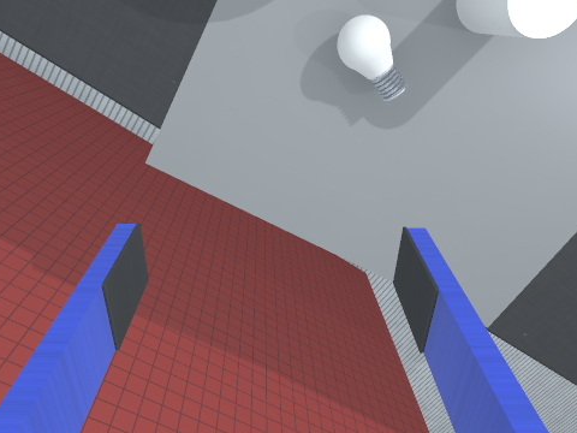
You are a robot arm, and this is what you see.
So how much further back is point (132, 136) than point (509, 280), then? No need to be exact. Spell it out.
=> seventy-five centimetres
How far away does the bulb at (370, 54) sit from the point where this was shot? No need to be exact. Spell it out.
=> twenty-five centimetres
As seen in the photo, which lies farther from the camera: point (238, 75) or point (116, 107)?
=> point (116, 107)
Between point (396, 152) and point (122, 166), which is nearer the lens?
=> point (396, 152)
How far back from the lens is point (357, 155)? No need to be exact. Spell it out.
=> thirty centimetres
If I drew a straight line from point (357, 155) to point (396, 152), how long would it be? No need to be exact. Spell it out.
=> three centimetres
